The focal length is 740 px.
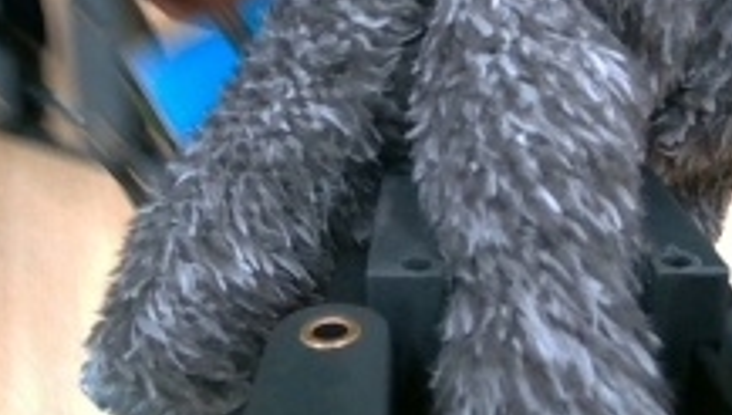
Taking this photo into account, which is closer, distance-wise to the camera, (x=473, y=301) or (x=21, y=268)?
(x=473, y=301)

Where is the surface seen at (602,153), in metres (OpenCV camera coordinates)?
(0.024, -0.005, 0.071)

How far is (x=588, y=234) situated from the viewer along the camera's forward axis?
0.07 meters

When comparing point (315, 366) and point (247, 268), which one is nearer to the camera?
point (315, 366)

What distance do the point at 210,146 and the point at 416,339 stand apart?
0.03 meters

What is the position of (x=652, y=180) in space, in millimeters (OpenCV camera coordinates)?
(35, -3, 86)

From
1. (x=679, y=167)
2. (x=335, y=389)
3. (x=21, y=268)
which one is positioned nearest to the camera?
(x=335, y=389)

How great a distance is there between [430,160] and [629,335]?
2.8cm

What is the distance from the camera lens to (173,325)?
3.55 inches

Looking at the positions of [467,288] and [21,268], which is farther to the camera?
[21,268]

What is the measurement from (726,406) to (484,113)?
37 millimetres

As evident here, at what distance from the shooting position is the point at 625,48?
76mm

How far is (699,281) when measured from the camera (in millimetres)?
71

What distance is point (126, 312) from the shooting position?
0.09m

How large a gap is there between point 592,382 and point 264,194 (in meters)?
0.04

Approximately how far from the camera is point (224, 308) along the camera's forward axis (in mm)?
89

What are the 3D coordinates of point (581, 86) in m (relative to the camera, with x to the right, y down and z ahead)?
(0.022, -0.012, 0.072)

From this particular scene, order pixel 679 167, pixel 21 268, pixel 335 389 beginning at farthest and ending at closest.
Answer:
pixel 21 268, pixel 679 167, pixel 335 389

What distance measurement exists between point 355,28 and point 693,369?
0.05m

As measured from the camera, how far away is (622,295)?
0.07 metres

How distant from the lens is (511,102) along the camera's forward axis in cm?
7.4

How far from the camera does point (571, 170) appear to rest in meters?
0.07
